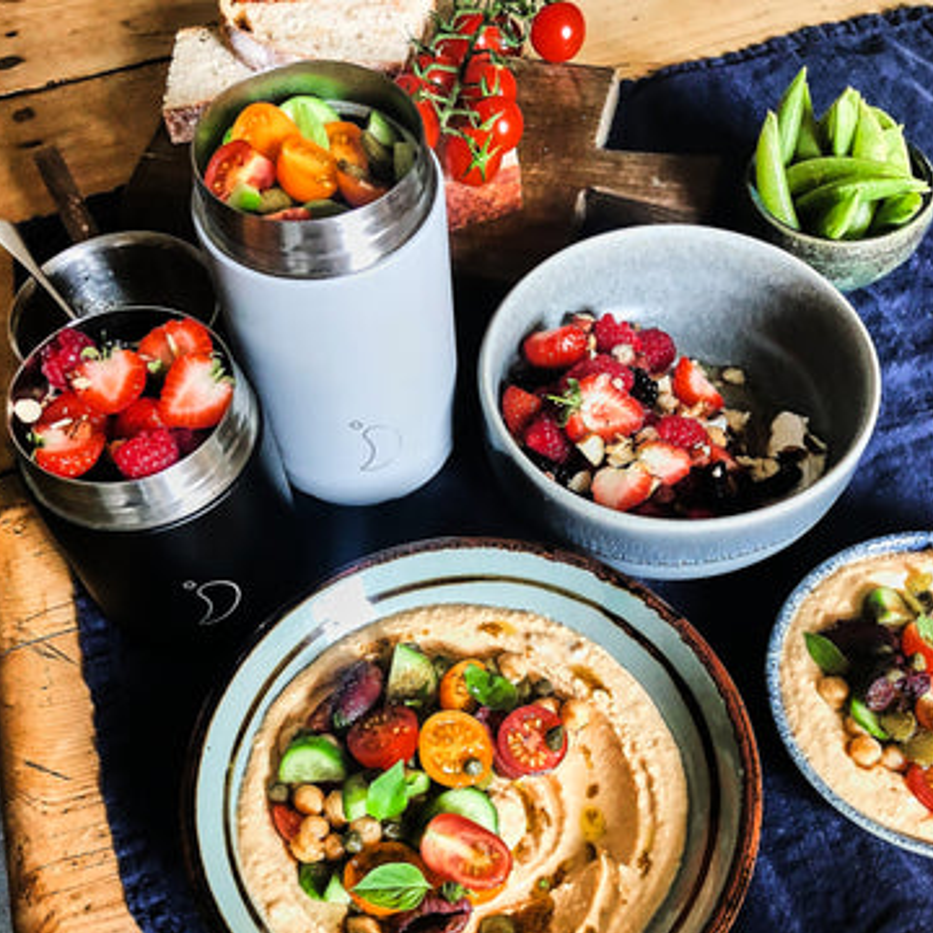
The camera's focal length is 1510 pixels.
In camera coordinates, the small green bowl at (x=851, y=252) has a depth of 0.725 metres.
In camera coordinates, the white insulated food jar at (x=338, y=307) has a depth of 0.586 metres.
In camera coordinates, the blue speckled ceramic bowl at (x=589, y=618) has a depth of 0.642 metres.
In camera coordinates, the surface at (x=340, y=804) has a depth of 0.611 metres.
In camera coordinates, the surface at (x=229, y=716) has a depth of 0.617 metres.
In camera coordinates, the surface at (x=610, y=418) has a depth of 0.659 metres.
Measured from the camera, the surface at (x=786, y=387) is 0.716 metres away.
